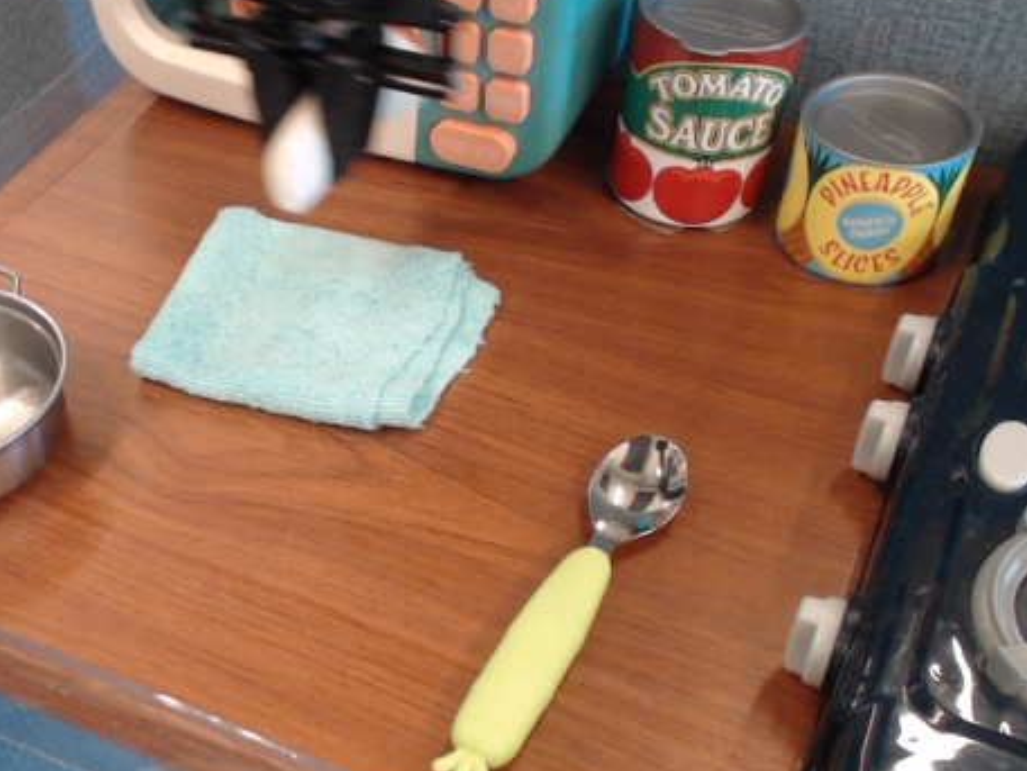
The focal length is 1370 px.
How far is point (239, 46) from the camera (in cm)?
47.4
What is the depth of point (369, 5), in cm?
44.3
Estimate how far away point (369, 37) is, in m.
0.45
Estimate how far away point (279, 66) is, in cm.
46.3
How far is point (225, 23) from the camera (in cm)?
47.3
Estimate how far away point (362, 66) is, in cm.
44.9
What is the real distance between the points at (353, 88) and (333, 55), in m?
0.01
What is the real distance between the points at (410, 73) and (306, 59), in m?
0.04
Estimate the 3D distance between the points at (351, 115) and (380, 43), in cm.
2.5
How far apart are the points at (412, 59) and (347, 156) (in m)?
0.04
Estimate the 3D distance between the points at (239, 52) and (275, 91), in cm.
2.1
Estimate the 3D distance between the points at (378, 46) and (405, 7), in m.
0.02
